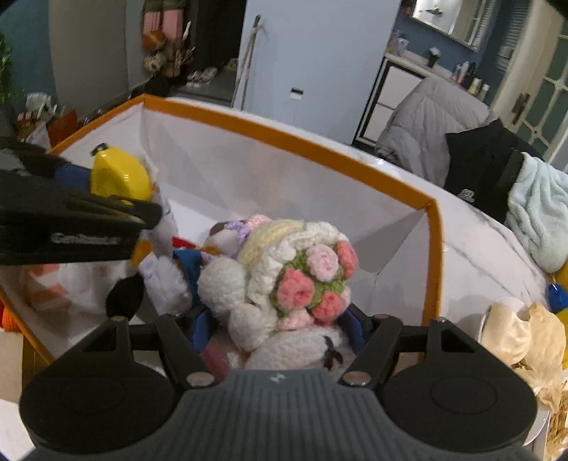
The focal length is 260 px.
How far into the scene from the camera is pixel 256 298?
9.8cm

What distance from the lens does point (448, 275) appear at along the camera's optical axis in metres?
0.292

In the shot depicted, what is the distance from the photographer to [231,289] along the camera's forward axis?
0.099m

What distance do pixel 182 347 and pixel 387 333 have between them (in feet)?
0.221

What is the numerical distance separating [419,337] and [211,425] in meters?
0.074

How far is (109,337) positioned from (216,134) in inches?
7.99

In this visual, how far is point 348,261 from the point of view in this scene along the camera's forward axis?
0.108m

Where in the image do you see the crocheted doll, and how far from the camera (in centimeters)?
(284, 276), 9.8 centimeters

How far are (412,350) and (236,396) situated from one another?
0.215ft

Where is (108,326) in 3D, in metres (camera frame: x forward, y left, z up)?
(0.073, 0.063, -0.028)

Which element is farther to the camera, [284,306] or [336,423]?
[284,306]

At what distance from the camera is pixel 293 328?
99mm

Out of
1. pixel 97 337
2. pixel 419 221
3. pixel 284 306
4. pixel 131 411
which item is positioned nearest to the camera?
pixel 131 411

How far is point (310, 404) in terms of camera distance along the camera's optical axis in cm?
4.9

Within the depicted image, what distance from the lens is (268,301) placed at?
99 millimetres

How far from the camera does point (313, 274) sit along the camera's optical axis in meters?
0.101

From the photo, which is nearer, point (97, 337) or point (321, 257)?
point (97, 337)

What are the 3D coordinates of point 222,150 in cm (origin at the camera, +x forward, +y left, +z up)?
(23.0, 6.2, 8.8)
